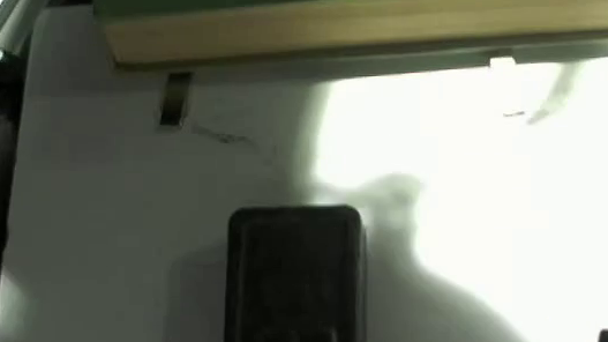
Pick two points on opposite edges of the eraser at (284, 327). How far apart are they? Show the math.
Actual size: about 5.5 cm
Edges: (222, 327), (366, 327)
Size in the image = 366 - 222 = 144 px
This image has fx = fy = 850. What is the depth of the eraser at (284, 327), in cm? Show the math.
Distance = focal length * actual size / size in the image = 850 * 5.5 / 144 = 32.5 cm
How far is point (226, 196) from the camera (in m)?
0.354
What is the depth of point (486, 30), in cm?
34.6
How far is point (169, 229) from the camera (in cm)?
35.4
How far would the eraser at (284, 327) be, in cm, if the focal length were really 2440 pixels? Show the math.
Distance = focal length * actual size / size in the image = 2440 * 5.5 / 144 = 93.2 cm
